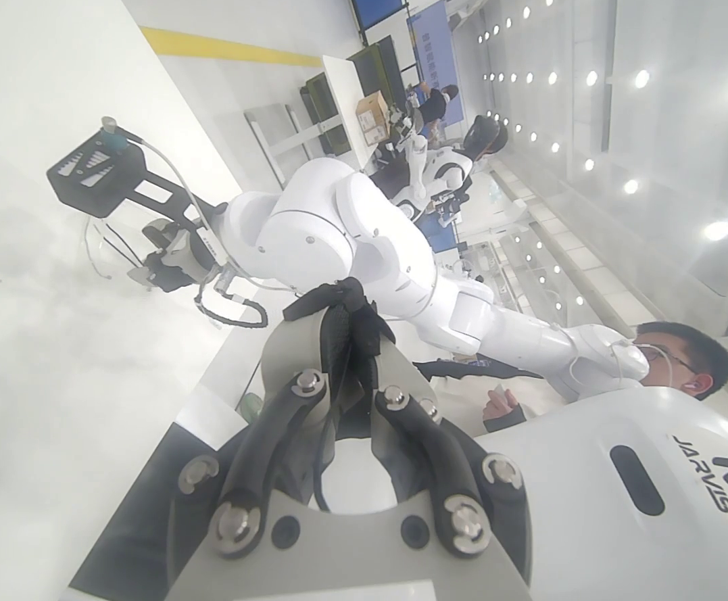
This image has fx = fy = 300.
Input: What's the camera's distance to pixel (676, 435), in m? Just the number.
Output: 0.32
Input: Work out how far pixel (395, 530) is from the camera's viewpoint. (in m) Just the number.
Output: 0.06
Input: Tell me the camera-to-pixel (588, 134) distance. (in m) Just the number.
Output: 5.23
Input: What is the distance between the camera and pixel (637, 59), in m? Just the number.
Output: 4.32
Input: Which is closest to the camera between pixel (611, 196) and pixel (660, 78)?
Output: pixel (660, 78)
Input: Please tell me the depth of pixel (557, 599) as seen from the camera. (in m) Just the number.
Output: 0.28
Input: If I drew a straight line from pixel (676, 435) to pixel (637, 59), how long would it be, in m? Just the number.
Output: 6.17
